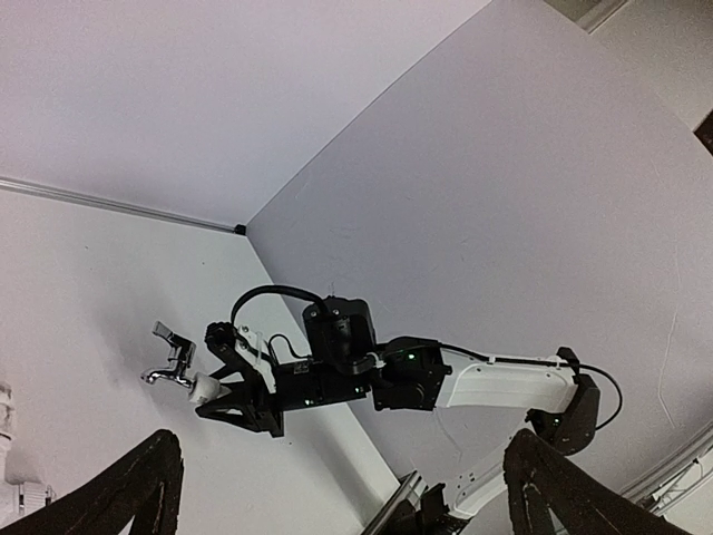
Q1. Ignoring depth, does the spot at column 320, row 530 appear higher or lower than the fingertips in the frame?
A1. lower

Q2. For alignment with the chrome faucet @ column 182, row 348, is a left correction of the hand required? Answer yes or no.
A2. yes

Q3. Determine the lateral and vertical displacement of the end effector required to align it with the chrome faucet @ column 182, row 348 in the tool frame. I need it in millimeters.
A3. left 200mm and down 188mm

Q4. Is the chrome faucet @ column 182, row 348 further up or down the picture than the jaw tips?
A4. up

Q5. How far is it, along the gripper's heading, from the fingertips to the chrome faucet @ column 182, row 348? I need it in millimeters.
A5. 271mm

